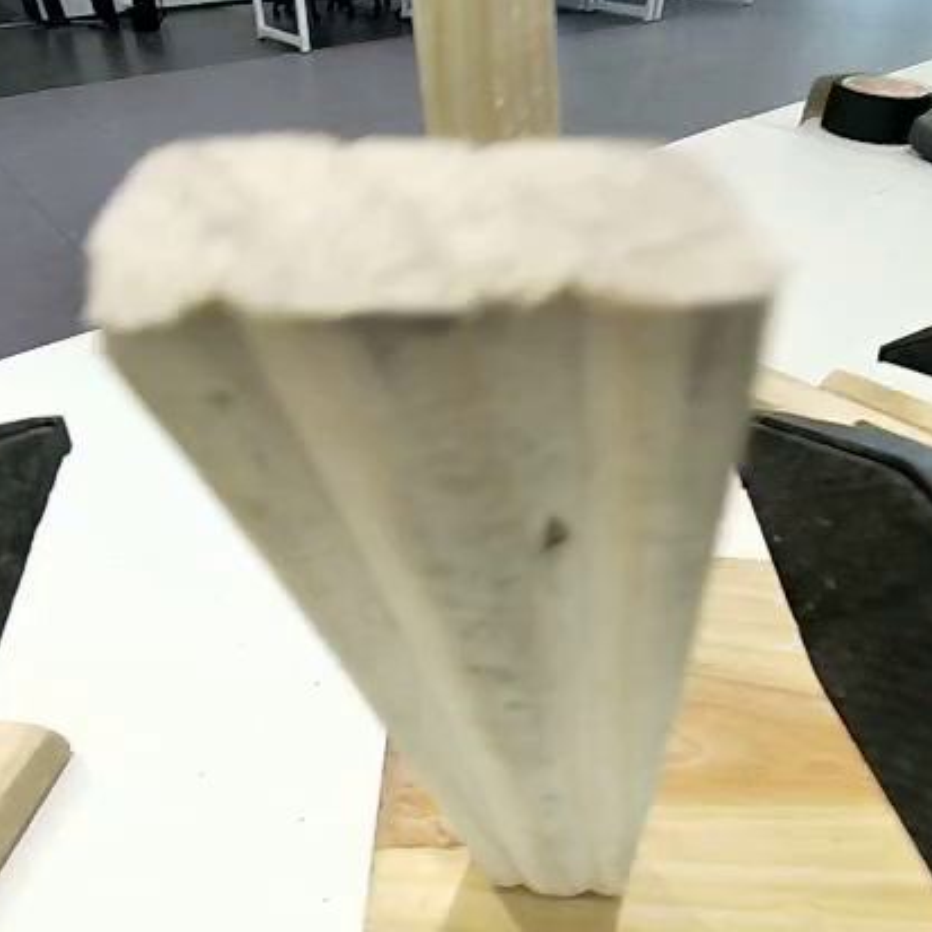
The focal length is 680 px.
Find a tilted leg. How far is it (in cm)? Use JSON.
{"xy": [452, 526], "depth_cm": 6.3}
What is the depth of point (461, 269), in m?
0.058
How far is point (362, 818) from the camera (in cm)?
21.6
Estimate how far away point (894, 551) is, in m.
0.065
